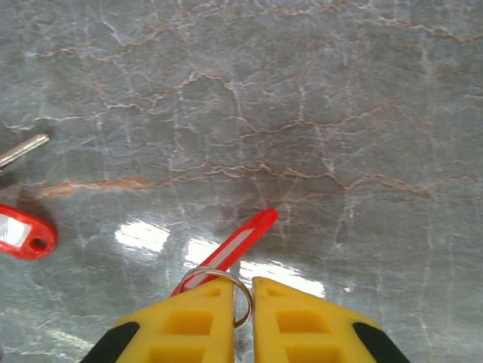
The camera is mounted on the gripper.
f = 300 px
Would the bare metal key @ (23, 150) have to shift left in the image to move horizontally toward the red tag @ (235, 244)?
No.
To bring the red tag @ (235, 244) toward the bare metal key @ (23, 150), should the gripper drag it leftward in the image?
Yes.
